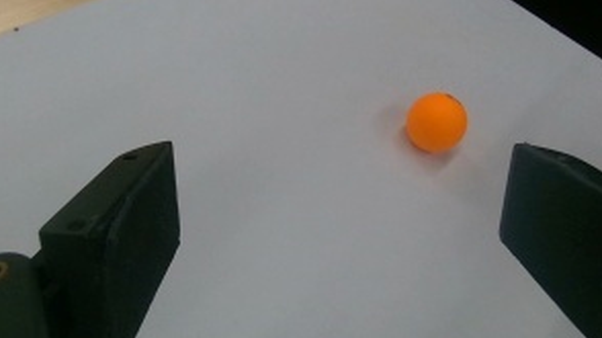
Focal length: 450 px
- Would the loose ball make it through a 52 mm-wide passage?
[a] Yes [b] No
- a
